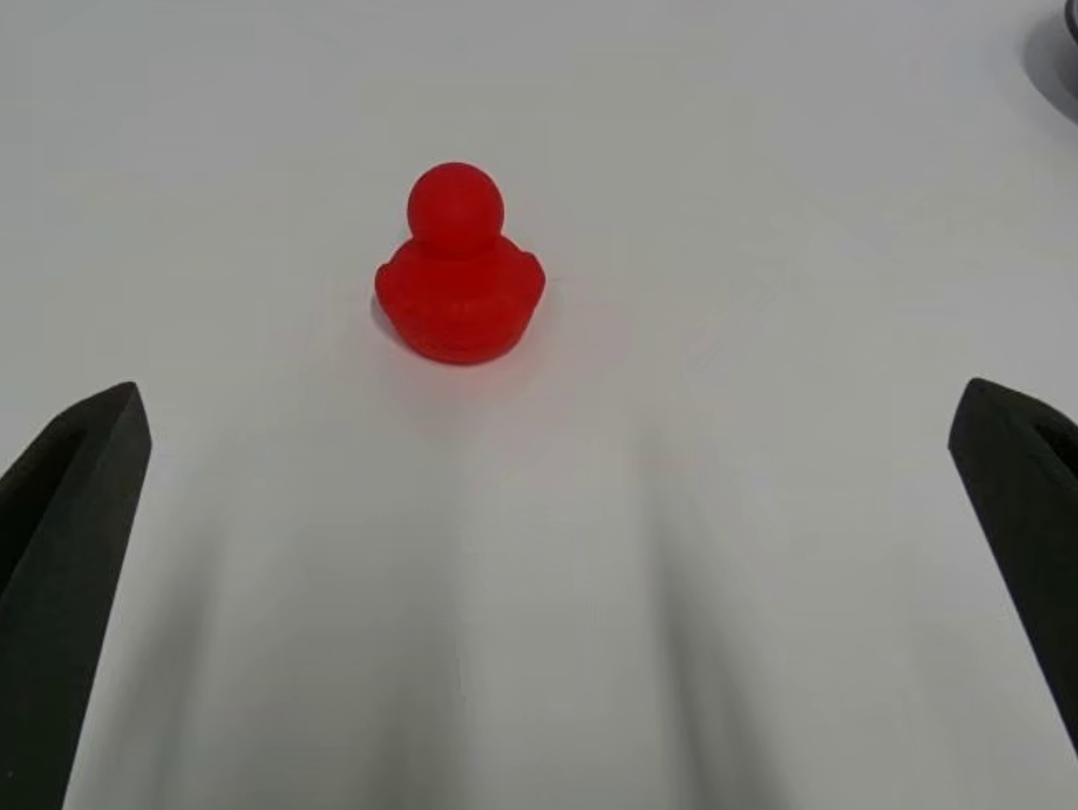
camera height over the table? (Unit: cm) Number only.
17.9

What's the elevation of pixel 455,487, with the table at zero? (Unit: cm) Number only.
0.0

